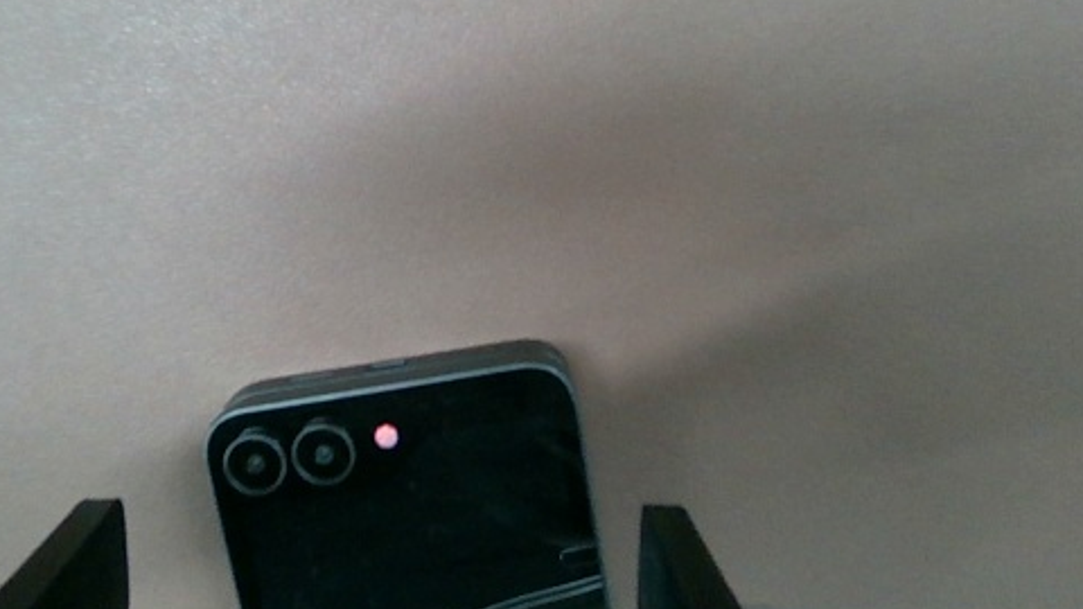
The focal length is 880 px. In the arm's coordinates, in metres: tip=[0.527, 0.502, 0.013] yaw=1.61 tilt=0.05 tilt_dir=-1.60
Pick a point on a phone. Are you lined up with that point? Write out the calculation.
Phone: pixel (404, 508)
Going straight down, the gripper lands at: (390, 526)
Offset right in the image ≈ 0.003 m
Offset up in the image ≈ 0.004 m
Image right, in the arm's axes = (cos(yaw), sin(yaw)) = (cos(1.61), sin(1.61)) = (-0.039, 0.999)
Image up, in the arm's axes = (-sin(yaw), cos(yaw)) = (-0.999, -0.039)
Move = offset right × image right + offset up × image up = 0.003 × (-0.039, 0.999) + 0.004 × (-0.999, -0.039) = (-0.004, 0.003) m
New position = tip + move = (0.527, 0.502) + (-0.004, 0.003) = (0.523, 0.505) m
Distance to move = √((-0.004)² + 0.003²) = 0.005 m
Lined up (within 0.02 m)? 0.005 < 0.02, so yes
